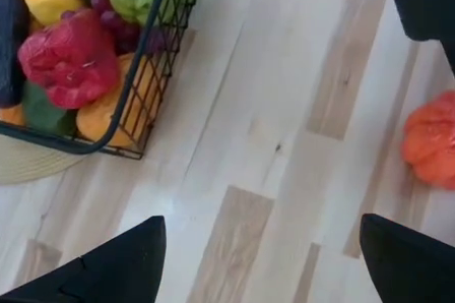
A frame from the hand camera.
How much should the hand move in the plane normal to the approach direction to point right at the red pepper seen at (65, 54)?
The gripper should go 13.2 centimetres to the left and 5.5 centimetres up.

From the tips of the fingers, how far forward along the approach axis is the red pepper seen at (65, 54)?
Estimated 15.6 centimetres.

